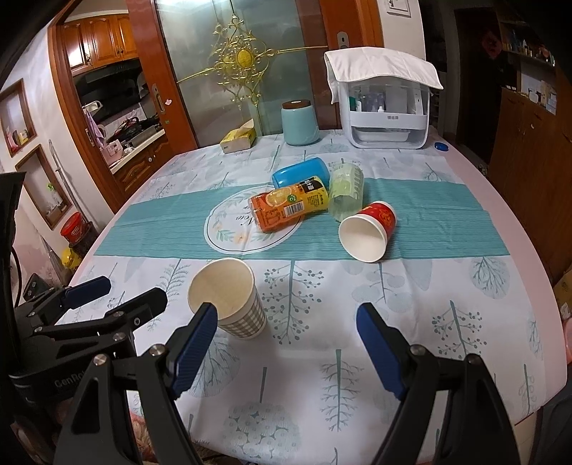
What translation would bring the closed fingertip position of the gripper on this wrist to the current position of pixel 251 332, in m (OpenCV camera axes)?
(-0.042, 0.062, 0.105)

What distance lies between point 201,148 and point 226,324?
88.8 centimetres

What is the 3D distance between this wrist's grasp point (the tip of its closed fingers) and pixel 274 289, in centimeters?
16.7

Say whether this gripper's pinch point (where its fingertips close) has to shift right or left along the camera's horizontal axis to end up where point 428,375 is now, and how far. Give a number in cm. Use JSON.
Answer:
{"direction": "right", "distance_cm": 5.0}

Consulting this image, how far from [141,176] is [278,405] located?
1770 mm

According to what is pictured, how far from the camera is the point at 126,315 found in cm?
9.8

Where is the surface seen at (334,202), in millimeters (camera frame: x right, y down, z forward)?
(76, -68, 334)

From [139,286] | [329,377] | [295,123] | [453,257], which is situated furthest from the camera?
[295,123]

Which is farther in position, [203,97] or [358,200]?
[203,97]

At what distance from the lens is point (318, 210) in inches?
15.37

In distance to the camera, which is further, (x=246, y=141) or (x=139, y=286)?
(x=246, y=141)

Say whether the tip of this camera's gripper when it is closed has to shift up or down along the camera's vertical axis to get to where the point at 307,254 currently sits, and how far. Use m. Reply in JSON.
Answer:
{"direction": "up", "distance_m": 0.024}

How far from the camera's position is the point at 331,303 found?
0.26 meters

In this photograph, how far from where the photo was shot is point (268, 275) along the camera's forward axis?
1.022 ft

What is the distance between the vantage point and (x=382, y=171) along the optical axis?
457mm

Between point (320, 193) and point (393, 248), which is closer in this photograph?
point (393, 248)

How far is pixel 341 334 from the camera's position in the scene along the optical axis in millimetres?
234

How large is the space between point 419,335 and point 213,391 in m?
0.25

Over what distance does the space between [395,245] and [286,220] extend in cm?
18.0

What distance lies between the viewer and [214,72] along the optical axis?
23.88 inches

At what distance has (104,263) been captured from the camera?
405 millimetres

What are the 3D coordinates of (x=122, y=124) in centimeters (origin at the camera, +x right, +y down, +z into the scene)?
(-139.4, -103.2, 123.9)

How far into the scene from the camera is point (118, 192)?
3.703ft

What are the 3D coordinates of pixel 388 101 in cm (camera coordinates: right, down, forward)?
(27.7, -39.5, 45.2)

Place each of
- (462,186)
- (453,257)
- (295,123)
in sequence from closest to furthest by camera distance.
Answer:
(453,257) → (462,186) → (295,123)

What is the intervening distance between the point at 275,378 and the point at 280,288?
0.12m

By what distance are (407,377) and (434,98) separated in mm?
3163
